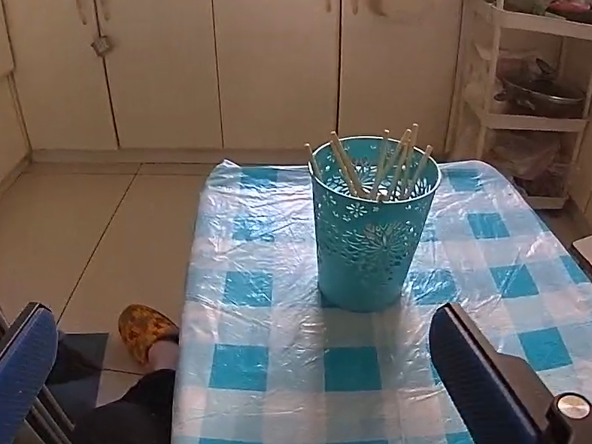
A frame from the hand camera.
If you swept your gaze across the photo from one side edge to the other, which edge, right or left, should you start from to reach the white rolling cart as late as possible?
left
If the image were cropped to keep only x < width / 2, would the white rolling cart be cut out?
yes
